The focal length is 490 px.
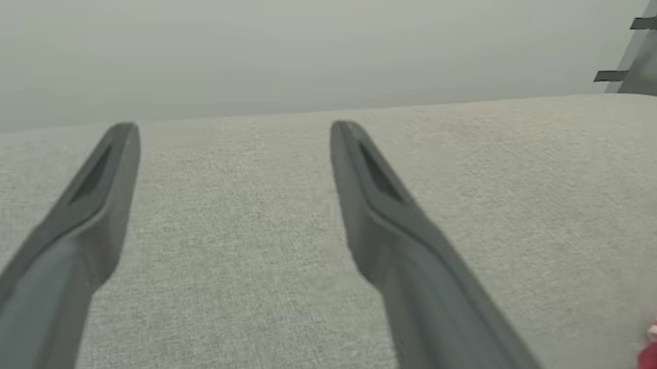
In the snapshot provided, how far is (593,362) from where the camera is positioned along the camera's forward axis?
29.1 cm

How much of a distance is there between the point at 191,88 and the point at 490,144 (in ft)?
1.211

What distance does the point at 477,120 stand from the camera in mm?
513

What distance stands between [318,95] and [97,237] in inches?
25.69

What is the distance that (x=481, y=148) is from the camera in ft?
1.483

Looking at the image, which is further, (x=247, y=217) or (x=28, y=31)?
(x=28, y=31)

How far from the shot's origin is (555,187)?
417 mm

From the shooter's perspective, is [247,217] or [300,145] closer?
[247,217]

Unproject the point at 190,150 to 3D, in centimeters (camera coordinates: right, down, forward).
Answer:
(-10.8, -2.6, 37.4)

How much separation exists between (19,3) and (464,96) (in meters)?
0.657

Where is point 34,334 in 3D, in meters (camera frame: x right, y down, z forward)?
(-0.037, 0.020, 0.059)

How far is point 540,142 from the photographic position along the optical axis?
484mm

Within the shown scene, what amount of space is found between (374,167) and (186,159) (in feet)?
0.935

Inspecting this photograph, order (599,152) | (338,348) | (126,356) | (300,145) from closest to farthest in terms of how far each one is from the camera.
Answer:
(126,356), (338,348), (300,145), (599,152)

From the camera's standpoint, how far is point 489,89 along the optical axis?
0.824 meters

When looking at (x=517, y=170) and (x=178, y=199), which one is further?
(x=517, y=170)

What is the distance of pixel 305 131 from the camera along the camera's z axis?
0.435 metres

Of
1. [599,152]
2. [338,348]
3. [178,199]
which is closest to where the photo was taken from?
[338,348]

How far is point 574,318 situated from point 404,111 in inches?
9.71

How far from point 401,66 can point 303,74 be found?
149mm

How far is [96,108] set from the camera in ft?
1.946

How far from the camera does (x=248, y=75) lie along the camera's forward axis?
64.8 cm

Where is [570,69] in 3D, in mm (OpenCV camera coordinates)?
(384, -190, 862)
